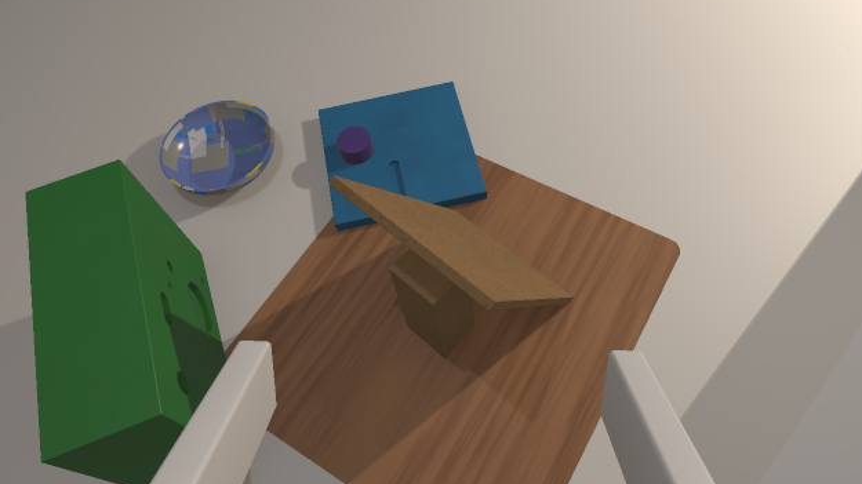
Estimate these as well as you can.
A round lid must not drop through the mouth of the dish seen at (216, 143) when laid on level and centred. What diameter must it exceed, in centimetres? 10.5
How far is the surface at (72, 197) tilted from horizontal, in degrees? 0
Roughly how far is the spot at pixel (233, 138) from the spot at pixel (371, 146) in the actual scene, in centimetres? 15.0
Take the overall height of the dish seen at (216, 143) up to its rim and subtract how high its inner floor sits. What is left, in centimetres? 2.3
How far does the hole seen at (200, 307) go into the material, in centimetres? 0.5
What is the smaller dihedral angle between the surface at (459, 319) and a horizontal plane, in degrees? 90
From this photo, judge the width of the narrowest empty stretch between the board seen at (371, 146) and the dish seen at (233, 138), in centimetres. 4.4
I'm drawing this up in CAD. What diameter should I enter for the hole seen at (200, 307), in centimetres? 4.3
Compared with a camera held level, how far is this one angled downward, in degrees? 60
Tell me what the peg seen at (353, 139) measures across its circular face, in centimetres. 3.2
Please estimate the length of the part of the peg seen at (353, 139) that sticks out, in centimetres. 1.7
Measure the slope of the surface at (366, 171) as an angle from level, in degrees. 0
